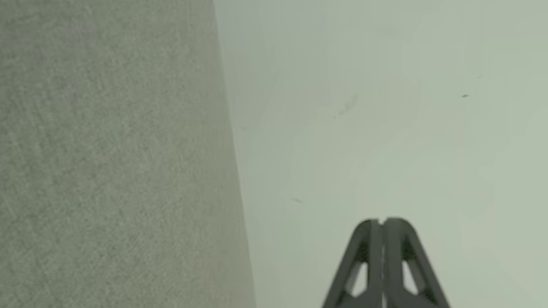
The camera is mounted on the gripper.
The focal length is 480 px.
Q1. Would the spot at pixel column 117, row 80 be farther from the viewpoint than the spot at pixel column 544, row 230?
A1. no

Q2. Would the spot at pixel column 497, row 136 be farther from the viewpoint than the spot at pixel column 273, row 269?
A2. no

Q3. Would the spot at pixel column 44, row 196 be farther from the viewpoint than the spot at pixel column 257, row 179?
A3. no

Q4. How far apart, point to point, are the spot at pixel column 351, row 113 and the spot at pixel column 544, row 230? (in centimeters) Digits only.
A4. 34.7

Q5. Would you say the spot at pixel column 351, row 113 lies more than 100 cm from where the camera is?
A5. no

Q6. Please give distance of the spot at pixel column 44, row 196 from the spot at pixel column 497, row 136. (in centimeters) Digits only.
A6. 59.7

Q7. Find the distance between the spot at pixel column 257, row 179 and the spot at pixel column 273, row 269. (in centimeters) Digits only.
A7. 18.6

